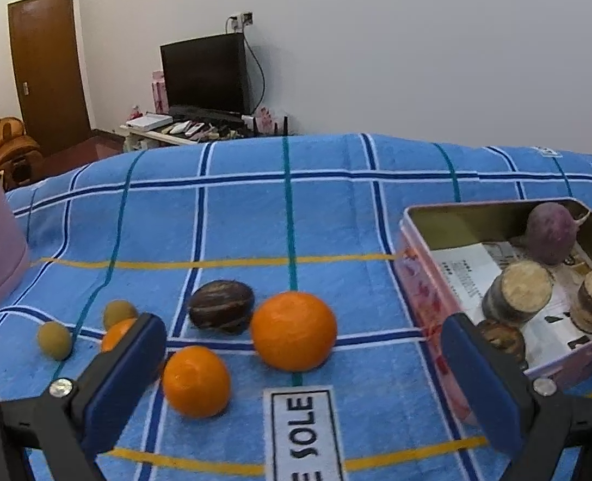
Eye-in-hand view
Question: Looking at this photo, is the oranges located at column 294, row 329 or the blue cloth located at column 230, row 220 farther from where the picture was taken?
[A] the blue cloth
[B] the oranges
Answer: [A] the blue cloth

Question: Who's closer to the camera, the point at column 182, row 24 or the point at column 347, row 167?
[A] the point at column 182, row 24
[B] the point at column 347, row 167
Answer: [B] the point at column 347, row 167

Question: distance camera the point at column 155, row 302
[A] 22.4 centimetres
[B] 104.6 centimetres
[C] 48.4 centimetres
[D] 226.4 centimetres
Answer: [A] 22.4 centimetres

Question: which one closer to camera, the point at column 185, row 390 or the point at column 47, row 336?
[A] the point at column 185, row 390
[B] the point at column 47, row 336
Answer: [A] the point at column 185, row 390

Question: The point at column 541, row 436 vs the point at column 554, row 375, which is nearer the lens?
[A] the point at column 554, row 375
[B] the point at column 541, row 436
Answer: [B] the point at column 541, row 436

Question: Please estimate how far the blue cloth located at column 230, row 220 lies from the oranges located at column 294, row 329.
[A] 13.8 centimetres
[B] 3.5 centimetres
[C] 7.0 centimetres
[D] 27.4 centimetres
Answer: [A] 13.8 centimetres

